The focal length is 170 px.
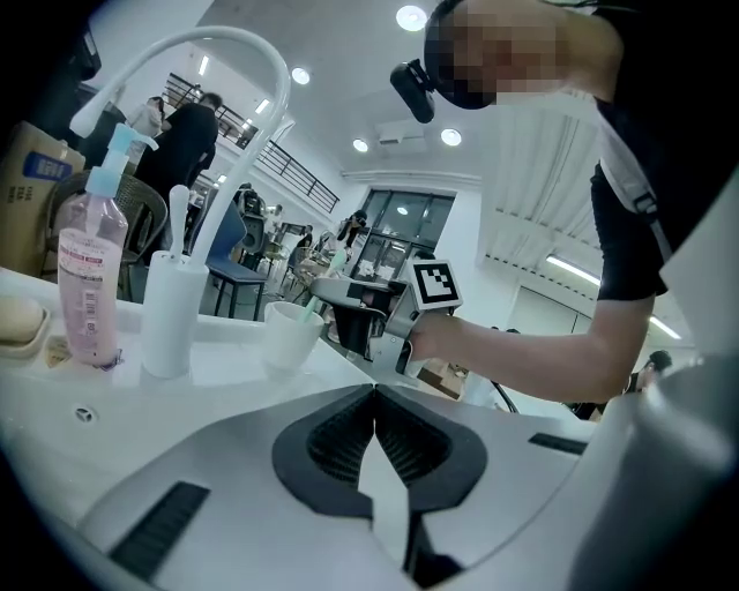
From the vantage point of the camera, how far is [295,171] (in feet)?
15.993

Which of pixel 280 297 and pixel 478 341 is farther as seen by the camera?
pixel 280 297

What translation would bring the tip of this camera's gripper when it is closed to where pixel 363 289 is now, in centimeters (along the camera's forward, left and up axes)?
(10.3, 1.7, 6.1)

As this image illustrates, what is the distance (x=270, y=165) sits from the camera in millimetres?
4291

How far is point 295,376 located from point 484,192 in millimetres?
2562

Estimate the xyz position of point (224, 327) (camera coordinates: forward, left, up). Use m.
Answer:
(0.200, 0.203, -0.044)

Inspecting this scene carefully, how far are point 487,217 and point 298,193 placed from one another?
18.463 feet

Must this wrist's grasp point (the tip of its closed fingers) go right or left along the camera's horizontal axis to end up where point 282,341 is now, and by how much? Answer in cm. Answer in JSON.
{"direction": "left", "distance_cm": 12.2}

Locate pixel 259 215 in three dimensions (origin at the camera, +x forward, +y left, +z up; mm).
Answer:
(1808, 1351, 979)

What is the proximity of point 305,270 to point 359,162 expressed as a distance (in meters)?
6.591

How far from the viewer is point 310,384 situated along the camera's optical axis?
21.8 centimetres

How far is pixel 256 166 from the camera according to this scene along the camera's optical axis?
3870 mm

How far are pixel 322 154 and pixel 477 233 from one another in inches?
233.21

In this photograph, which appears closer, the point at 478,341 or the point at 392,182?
the point at 478,341

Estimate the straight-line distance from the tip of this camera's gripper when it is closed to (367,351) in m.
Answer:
0.132

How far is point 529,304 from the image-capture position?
10.502ft

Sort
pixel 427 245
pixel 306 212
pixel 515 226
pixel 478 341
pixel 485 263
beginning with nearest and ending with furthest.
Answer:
pixel 478 341 → pixel 515 226 → pixel 485 263 → pixel 427 245 → pixel 306 212

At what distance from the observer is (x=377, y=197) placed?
608.2 centimetres

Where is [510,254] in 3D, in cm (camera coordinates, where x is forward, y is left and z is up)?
(308.1, -299.2, 87.5)

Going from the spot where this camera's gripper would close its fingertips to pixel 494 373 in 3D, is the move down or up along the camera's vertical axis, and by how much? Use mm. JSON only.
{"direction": "down", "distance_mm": 44}

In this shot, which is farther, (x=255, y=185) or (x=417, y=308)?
(x=255, y=185)

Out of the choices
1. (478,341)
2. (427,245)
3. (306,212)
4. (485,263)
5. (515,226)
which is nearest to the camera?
(478,341)

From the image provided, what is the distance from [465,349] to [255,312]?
1253 mm

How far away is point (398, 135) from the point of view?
3.719 metres

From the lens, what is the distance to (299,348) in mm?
221

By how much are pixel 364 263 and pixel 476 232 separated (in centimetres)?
355.1

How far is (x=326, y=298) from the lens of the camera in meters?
0.220
